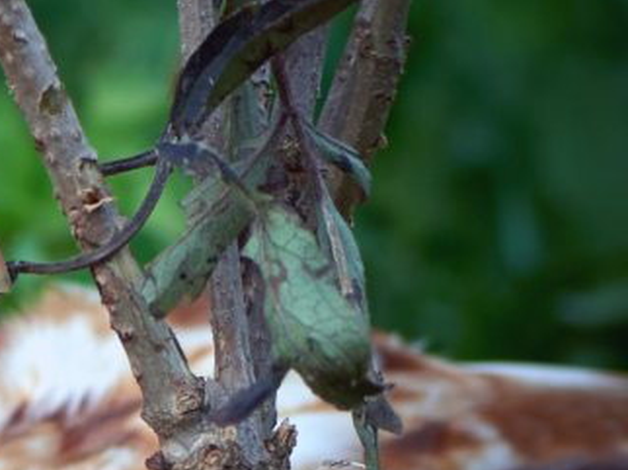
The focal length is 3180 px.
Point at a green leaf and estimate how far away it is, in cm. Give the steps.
Pixel: (313, 307)
Endpoints: (262, 197), (355, 406)
Size in the image = √((355 - 262)² + (406 - 197)²) = 229 px
True size ≈ 3.0 cm
Depth = focal length × true size / size in the image = 3180 × 3.0 / 229 = 41.7 cm
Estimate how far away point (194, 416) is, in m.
0.455
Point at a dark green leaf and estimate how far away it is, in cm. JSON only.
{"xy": [279, 28], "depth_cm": 43.3}
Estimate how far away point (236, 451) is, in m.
0.453
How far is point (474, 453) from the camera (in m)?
0.738
